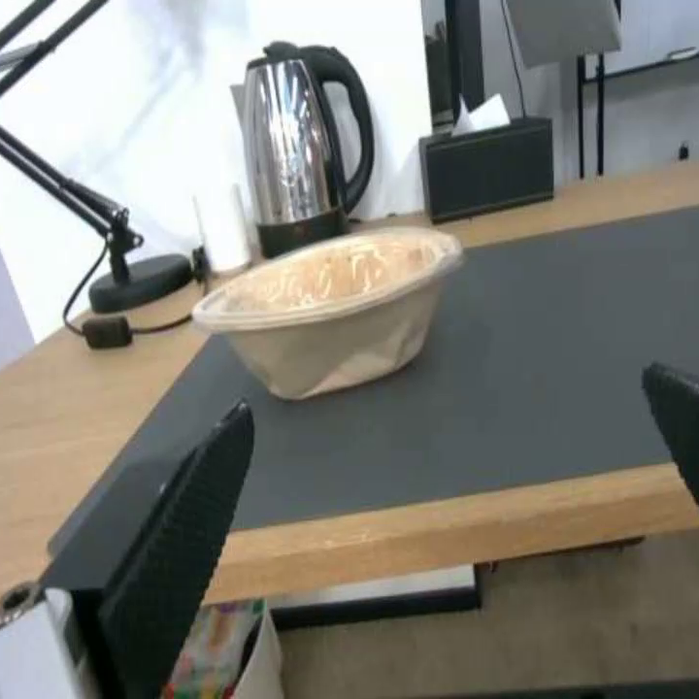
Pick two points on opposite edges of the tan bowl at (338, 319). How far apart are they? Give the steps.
Actual span ≈ 12.3 cm
Edge pixels: (316, 243), (357, 384)
Apparent span = √((357 - 316)² + (384 - 243)²) = 147 px
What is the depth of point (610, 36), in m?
1.564
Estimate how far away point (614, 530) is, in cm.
23.3
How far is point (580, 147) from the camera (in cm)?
258.9
